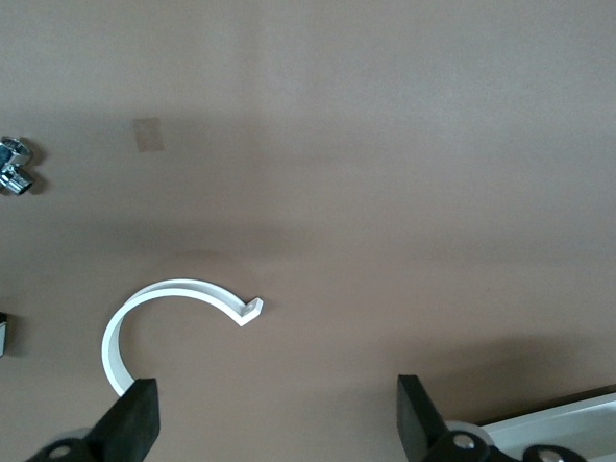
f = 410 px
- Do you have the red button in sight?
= no
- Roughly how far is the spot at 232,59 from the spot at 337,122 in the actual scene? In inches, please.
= 4.2
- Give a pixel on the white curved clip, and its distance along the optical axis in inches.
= 142,298, 15.4 in
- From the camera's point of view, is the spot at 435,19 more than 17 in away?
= no
